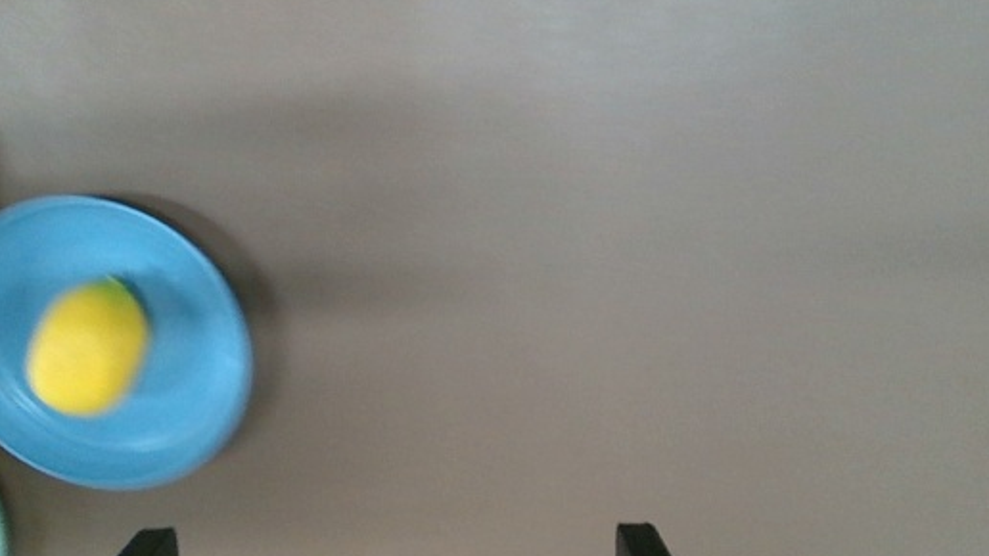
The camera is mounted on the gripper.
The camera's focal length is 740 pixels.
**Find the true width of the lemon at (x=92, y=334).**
The width of the lemon at (x=92, y=334) is 6.3 cm.

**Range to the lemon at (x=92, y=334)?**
Looking through the camera, the lemon at (x=92, y=334) is about 43.7 cm away.

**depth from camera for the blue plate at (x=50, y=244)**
Relative to the camera, the blue plate at (x=50, y=244) sits at a depth of 48.2 cm.

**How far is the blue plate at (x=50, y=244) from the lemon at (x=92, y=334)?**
The blue plate at (x=50, y=244) and the lemon at (x=92, y=334) sit about 8.7 cm from each other.

